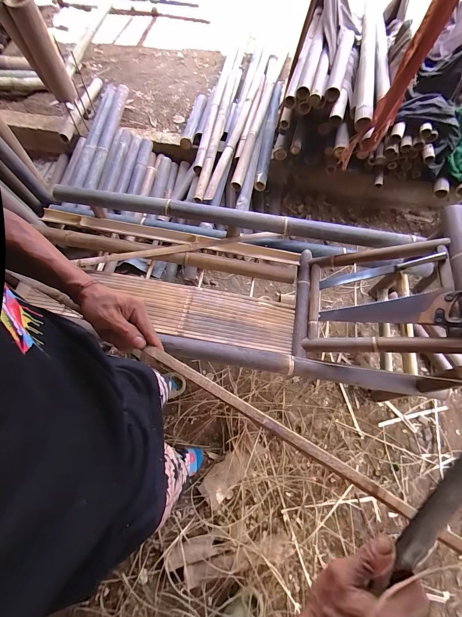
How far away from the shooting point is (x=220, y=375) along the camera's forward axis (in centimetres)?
136.2

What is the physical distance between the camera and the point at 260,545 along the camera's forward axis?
3.662ft

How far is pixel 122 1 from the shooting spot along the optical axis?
185.3 cm

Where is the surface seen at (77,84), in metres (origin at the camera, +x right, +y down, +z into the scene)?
(-0.838, -1.218, 1.499)

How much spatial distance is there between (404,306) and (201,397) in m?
0.870

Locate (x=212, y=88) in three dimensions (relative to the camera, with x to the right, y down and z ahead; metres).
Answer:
(-0.118, -1.351, 1.713)

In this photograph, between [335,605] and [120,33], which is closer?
[335,605]

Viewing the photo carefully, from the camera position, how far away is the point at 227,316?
45.09 inches

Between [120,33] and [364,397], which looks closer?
[364,397]

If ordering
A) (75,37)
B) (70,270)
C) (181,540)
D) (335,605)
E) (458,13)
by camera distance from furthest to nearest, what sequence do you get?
1. (75,37)
2. (458,13)
3. (181,540)
4. (70,270)
5. (335,605)

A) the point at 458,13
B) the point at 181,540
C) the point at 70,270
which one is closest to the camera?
the point at 70,270

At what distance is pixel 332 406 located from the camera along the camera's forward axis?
53.12 inches

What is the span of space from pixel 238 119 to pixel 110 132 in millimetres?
708

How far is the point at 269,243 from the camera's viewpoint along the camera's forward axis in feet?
4.126

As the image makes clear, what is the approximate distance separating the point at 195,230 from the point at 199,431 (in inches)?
34.28

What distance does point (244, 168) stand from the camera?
1437 mm

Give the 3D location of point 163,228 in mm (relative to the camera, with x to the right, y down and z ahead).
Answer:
(-294, -350, 1247)

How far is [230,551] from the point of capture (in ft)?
3.627

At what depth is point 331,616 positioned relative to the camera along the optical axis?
0.953 feet

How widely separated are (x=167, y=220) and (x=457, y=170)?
1.457 meters

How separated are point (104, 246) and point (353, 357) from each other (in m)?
1.248

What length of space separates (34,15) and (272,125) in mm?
1167
